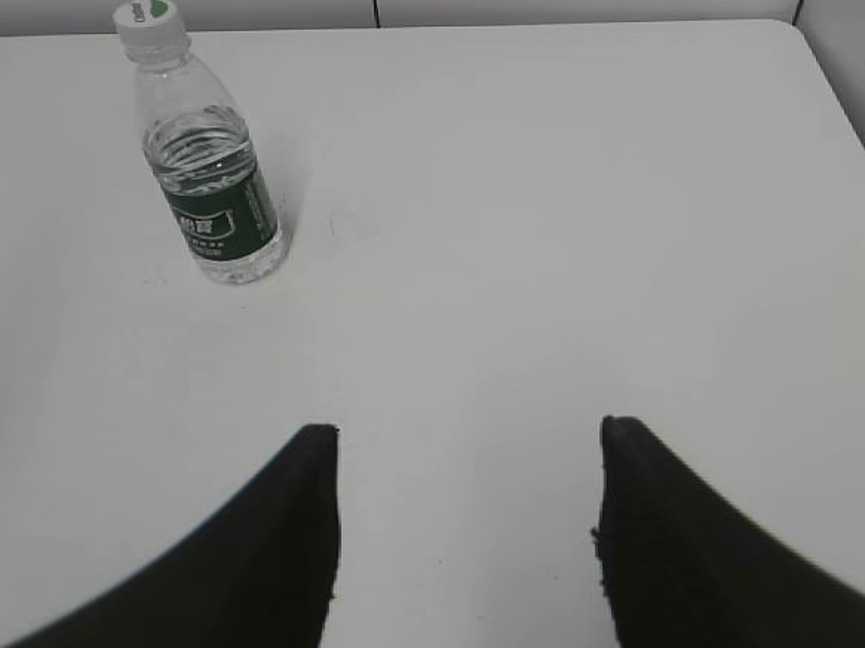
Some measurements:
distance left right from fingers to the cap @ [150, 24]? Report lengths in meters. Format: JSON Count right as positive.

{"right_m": -0.138}

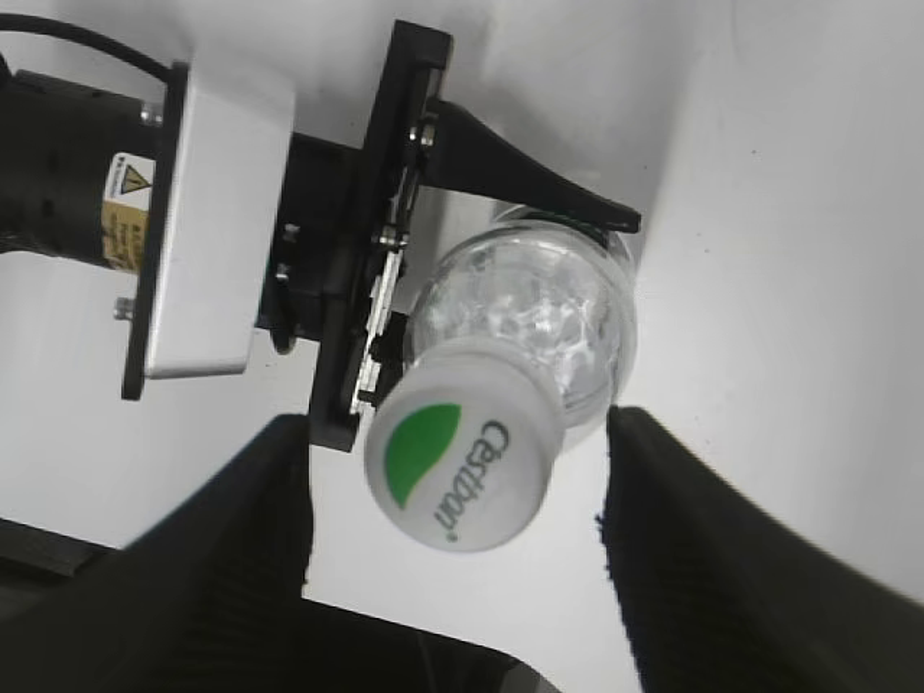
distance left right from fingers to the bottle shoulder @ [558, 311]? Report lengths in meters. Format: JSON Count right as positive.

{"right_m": 0.022}

